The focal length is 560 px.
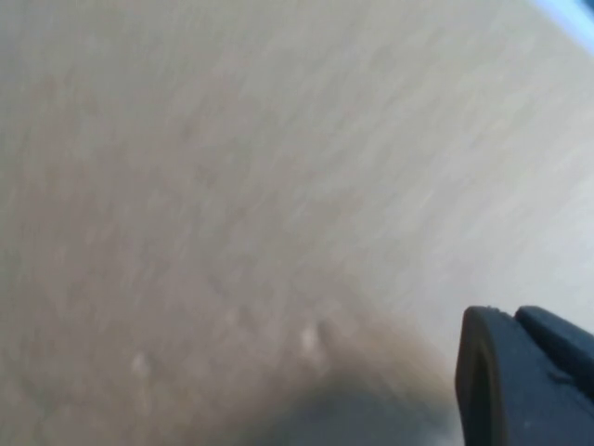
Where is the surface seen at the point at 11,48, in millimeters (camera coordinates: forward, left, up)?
(182, 92, 58)

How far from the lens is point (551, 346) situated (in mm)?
98

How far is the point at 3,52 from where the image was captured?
18.1 centimetres

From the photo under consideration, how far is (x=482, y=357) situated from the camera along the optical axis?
10.0 centimetres

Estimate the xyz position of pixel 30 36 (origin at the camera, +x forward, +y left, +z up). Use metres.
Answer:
(0.186, 0.088, 0.063)

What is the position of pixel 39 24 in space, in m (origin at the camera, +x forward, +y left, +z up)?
(0.189, 0.086, 0.068)

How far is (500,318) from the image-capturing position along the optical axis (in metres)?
0.11

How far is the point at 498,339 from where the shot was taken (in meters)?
0.10

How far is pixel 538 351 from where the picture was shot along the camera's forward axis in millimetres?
97

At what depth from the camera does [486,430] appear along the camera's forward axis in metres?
0.10

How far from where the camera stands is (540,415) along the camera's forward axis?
0.253 ft

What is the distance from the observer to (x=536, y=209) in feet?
0.63

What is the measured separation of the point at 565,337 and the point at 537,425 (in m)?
0.03

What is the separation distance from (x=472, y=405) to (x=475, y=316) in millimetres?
17
